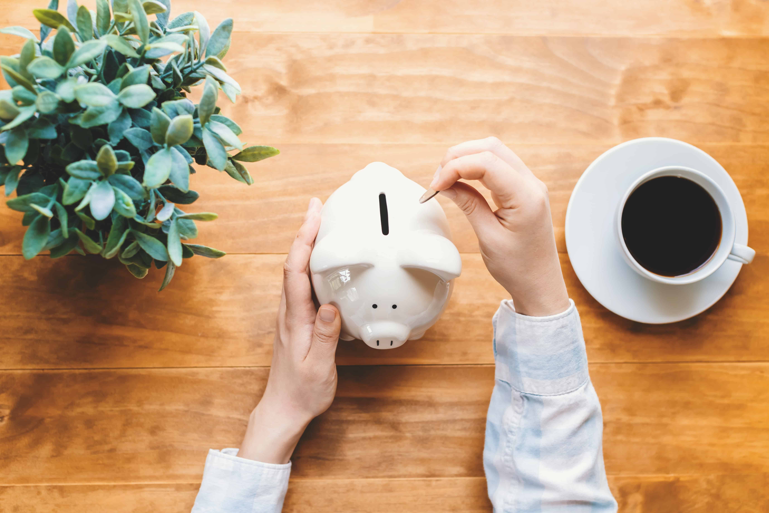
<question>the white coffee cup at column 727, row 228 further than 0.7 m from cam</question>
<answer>no</answer>
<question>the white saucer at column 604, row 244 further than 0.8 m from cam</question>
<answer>no</answer>
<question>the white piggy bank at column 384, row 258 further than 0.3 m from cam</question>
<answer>yes</answer>
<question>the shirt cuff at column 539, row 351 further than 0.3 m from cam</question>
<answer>yes</answer>
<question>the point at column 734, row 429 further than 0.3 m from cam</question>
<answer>yes</answer>
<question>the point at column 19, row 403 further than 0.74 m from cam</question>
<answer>no</answer>
